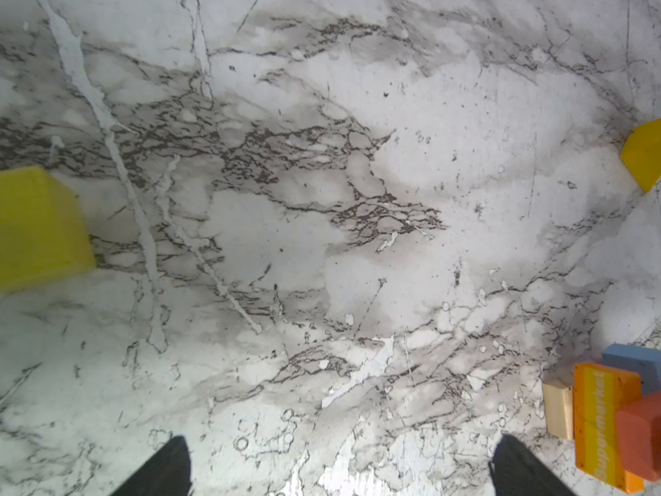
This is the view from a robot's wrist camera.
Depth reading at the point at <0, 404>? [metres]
That's 0.123 metres.
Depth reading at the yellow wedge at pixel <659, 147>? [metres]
That's 0.232 metres.
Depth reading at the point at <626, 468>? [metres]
That's 0.167 metres.
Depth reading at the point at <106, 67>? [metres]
That's 0.143 metres.
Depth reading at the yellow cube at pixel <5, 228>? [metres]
That's 0.104 metres.
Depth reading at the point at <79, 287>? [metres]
That's 0.133 metres.
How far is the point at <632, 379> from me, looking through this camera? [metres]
0.177 metres or so.
